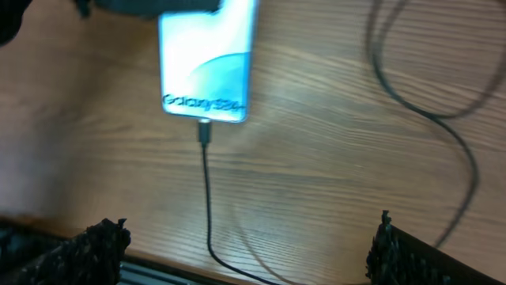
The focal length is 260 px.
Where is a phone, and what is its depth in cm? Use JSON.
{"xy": [206, 39], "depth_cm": 19.7}
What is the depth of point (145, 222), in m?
0.402
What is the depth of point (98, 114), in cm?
39.2
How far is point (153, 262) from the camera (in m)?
0.405
